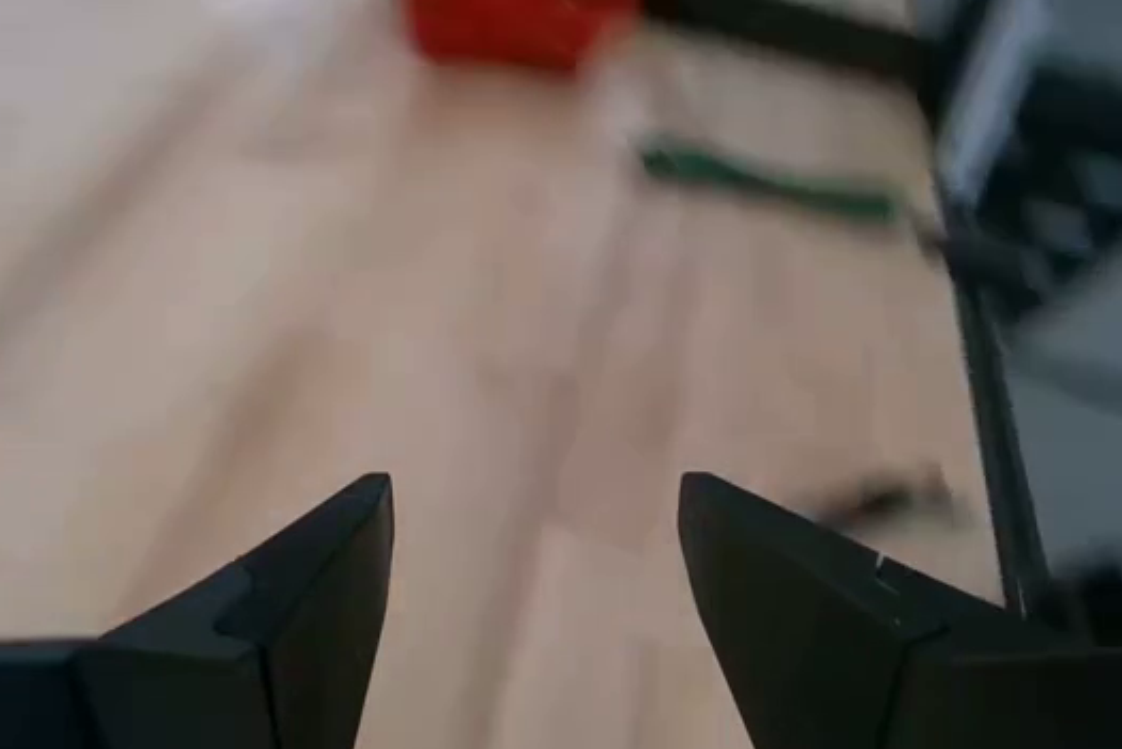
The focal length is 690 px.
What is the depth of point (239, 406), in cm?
30.4
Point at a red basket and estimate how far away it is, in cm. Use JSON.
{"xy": [523, 30], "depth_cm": 44.7}
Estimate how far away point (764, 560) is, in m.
0.081
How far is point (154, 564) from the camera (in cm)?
26.1
